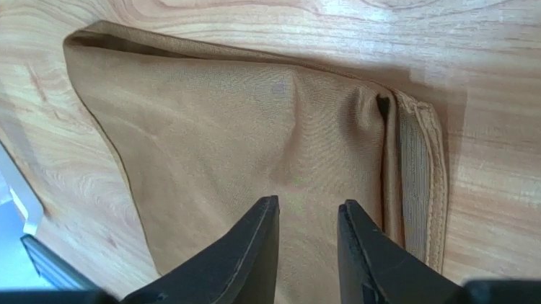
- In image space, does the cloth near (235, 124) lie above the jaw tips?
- Yes.
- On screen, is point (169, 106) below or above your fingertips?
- In the picture, point (169, 106) is above the fingertips.
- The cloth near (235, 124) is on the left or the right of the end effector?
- Going by the photo, left.
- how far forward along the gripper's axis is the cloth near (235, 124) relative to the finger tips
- About 8.2 centimetres along the axis.
